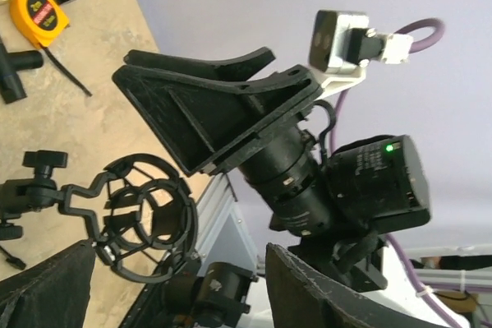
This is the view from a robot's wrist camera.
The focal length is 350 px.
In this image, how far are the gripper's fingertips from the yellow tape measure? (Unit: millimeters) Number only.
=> 381
